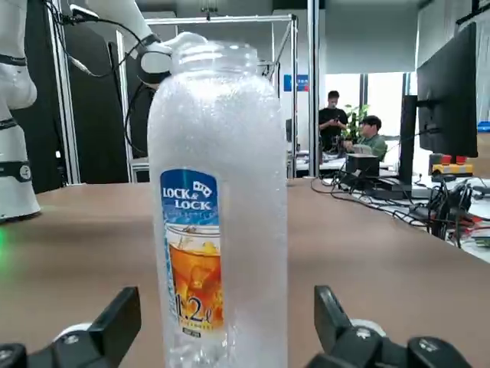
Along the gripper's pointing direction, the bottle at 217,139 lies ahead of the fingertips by 0.011 meters.
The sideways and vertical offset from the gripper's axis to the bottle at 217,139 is 0.007 meters to the left and 0.078 meters up.
